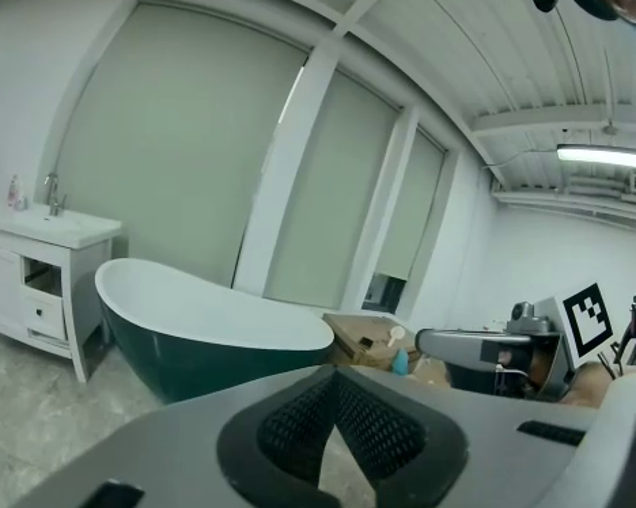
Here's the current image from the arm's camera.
Looking at the spot at pixel (454, 296) and the spot at pixel (421, 197), what sits nearer the lens is the spot at pixel (421, 197).
In camera coordinates, the spot at pixel (151, 192) has a depth of 1.1 m.
In camera coordinates, the spot at pixel (428, 87) has a depth of 1.4 m.
The spot at pixel (241, 208) has a depth from the camera of 1.4 m.
